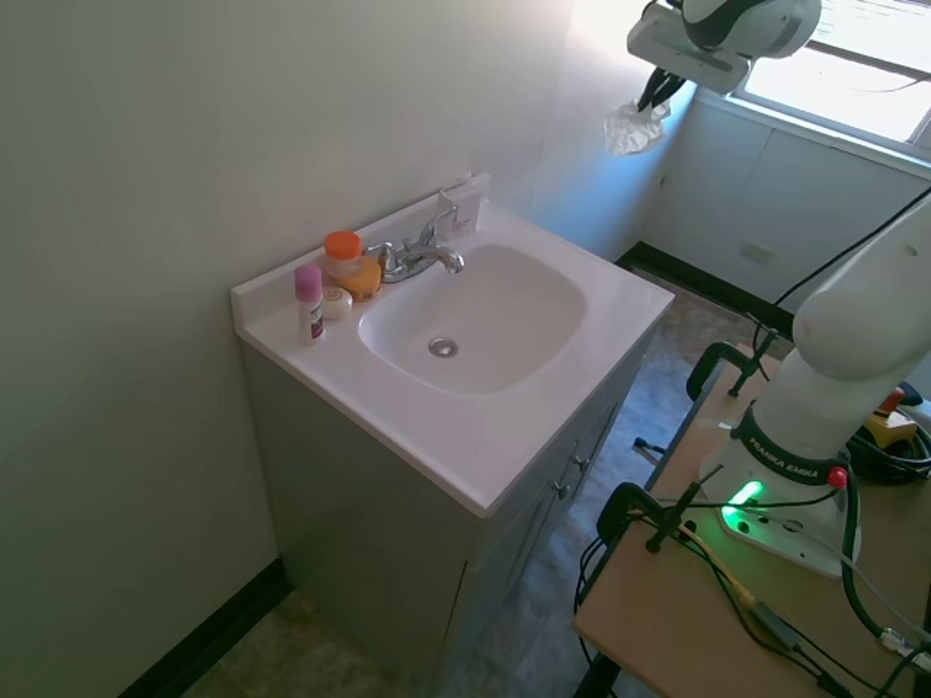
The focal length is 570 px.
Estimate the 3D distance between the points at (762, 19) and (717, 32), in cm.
5.5
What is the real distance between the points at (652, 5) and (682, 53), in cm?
9.1
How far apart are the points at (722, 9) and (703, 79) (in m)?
0.259
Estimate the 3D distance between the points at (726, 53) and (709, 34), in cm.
19.2
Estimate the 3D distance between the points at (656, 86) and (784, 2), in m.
0.270
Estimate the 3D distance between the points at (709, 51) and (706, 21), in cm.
19.3
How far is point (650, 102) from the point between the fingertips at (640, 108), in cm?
2.9
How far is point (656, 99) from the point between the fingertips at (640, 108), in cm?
3.8
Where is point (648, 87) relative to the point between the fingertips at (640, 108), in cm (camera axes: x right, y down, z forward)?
0.0, -1.7, -4.2
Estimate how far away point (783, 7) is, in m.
0.704
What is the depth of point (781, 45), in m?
0.740
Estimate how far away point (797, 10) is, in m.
0.710
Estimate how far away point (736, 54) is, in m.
0.866
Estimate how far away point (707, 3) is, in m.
0.695
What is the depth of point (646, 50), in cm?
89.7
